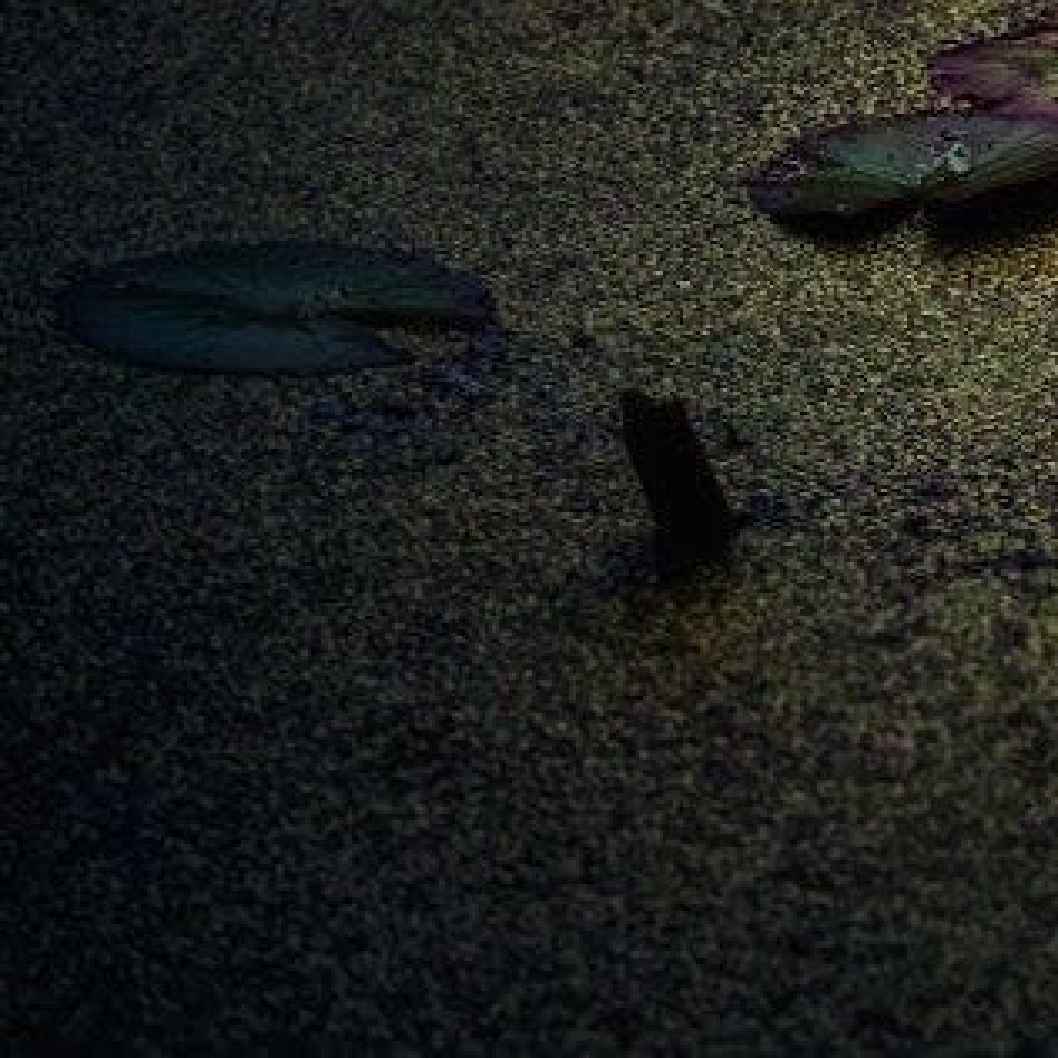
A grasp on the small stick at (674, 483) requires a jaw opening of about 0.03 m.
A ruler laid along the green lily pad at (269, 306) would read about 0.19 m.
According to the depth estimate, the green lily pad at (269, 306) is 1.60 m from the camera.
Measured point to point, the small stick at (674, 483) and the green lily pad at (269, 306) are 0.24 m apart.
